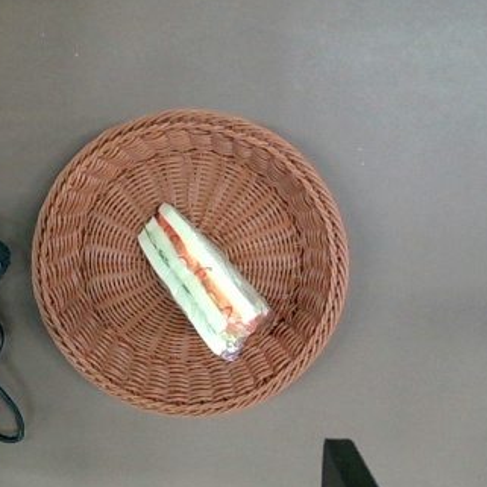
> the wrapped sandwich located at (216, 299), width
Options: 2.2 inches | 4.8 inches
2.2 inches
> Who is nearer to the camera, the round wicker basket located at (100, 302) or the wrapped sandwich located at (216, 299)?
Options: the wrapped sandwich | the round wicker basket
the wrapped sandwich
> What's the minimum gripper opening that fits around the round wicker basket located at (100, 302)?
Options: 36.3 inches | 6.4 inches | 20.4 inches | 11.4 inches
11.4 inches
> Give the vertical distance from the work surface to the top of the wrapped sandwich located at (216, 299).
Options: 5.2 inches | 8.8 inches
5.2 inches
